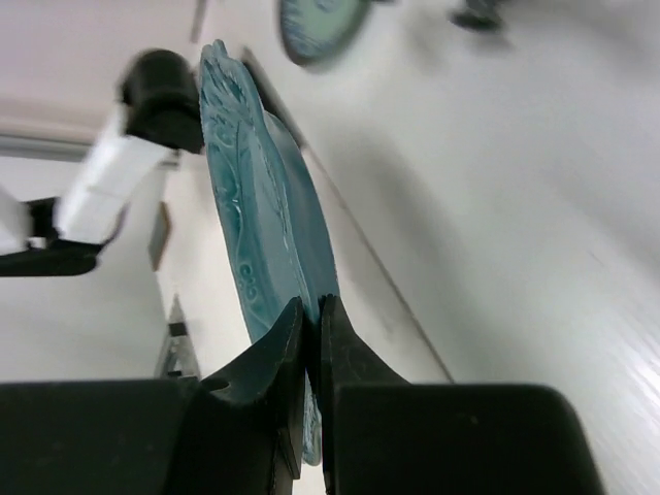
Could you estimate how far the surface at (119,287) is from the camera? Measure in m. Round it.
approximately 0.95 m
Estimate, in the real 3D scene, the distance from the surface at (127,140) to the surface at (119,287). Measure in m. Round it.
approximately 0.64 m
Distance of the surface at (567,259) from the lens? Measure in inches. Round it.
approximately 8 in
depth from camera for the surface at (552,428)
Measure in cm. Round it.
approximately 3 cm
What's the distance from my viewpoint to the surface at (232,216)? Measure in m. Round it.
approximately 0.19 m
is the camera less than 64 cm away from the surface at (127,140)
yes
